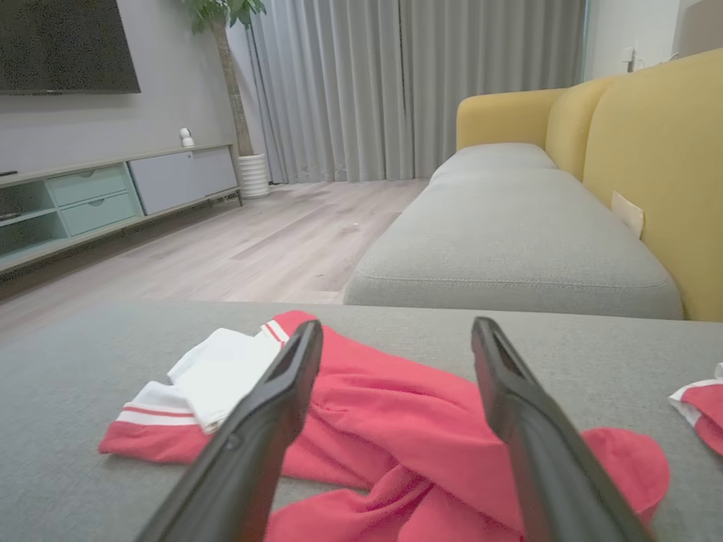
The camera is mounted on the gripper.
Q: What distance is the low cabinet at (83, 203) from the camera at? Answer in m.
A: 2.03
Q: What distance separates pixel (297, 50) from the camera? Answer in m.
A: 3.71
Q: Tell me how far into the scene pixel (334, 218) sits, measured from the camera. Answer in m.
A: 2.52
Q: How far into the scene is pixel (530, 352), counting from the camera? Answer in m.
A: 0.32
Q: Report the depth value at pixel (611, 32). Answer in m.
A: 2.20
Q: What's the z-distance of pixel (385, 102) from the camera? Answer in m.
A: 3.63
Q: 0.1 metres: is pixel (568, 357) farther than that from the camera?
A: yes
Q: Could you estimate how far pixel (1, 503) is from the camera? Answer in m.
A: 0.25
